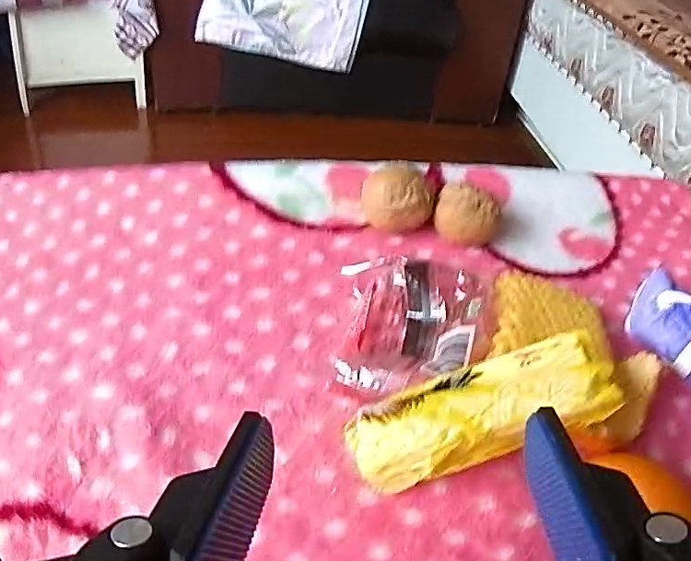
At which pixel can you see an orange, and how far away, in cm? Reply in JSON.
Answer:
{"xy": [661, 485], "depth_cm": 17.8}

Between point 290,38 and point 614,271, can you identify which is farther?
point 290,38

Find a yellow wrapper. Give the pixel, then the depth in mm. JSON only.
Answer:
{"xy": [482, 420], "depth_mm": 177}

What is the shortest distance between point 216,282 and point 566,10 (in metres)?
1.148

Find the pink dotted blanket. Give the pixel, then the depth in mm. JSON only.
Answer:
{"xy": [86, 300], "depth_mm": 245}

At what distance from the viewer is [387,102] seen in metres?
1.388

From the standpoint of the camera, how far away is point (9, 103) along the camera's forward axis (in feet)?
4.740

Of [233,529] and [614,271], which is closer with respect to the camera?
[233,529]

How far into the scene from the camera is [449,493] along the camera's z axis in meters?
0.196

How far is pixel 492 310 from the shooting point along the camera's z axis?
232 millimetres

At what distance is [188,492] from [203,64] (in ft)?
4.506

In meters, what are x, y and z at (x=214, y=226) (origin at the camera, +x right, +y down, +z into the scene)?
(-0.068, -0.028, 0.287)

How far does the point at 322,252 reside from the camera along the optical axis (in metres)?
0.284

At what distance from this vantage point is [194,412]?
21.1 cm

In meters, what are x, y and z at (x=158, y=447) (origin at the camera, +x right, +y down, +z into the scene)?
(-0.071, 0.061, 0.197)

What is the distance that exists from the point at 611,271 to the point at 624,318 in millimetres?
36

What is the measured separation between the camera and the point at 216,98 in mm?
1365

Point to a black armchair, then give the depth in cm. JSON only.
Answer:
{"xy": [414, 11], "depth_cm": 122.5}

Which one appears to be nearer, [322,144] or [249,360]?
[249,360]

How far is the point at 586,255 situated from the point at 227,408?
0.214 meters

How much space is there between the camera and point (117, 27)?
47.05 inches

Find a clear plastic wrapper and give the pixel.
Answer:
(417, 323)

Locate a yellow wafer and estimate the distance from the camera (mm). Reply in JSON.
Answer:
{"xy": [546, 311], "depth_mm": 237}
